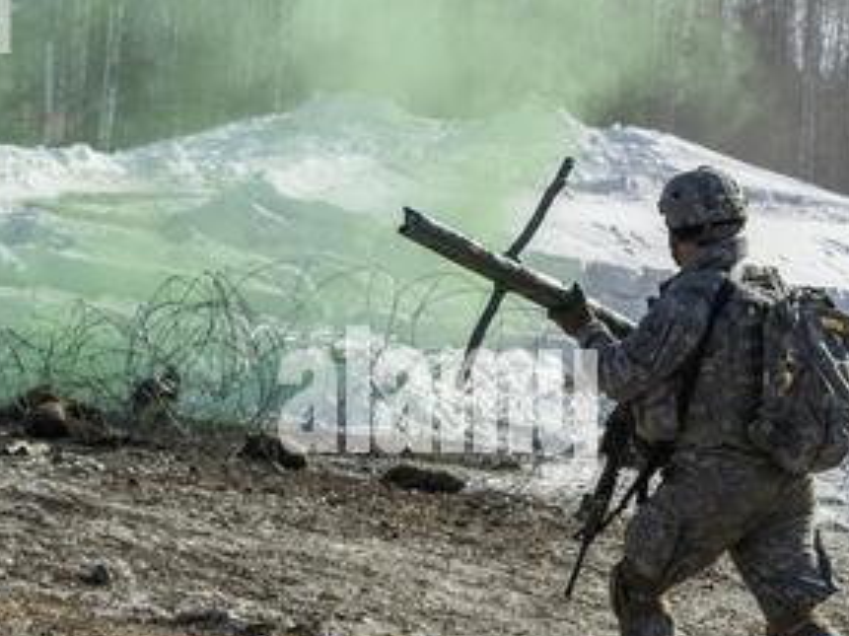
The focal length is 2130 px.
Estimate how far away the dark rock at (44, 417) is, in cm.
1254.7
